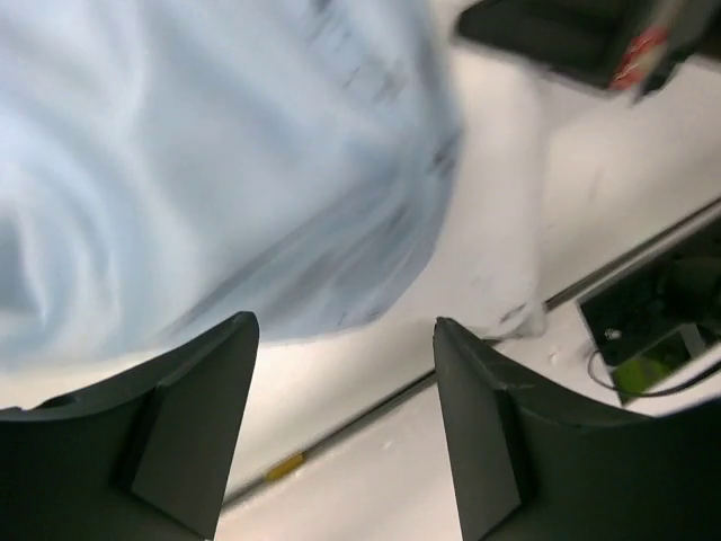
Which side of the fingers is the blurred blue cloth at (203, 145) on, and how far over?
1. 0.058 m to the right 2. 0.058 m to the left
2
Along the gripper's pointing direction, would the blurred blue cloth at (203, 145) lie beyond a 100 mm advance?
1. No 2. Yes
1
